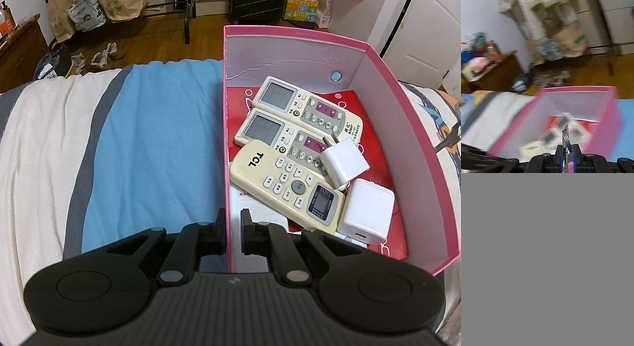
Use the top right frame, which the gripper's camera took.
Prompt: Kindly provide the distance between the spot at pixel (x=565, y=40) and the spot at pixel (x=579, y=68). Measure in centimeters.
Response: roughly 35.8 centimeters

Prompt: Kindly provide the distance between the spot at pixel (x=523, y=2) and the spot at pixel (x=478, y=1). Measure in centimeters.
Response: roughly 62.4 centimeters

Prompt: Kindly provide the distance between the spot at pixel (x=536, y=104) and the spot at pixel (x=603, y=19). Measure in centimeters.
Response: roughly 131.5 centimeters

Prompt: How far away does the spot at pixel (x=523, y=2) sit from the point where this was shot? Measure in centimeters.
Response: Roughly 117.3 centimeters.

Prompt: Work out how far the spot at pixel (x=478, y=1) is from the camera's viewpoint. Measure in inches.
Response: Roughly 54.6 inches from the viewpoint.

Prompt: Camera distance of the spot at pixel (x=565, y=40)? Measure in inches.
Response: Estimated at 56.3 inches.

